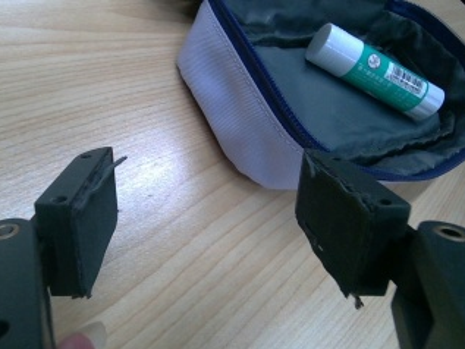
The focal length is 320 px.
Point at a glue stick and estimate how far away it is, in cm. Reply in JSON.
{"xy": [348, 57], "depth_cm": 20.3}
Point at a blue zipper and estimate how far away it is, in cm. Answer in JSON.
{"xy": [275, 104], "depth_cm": 12.8}
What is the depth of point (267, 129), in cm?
13.2
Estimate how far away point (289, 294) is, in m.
0.14
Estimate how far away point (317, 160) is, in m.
0.09
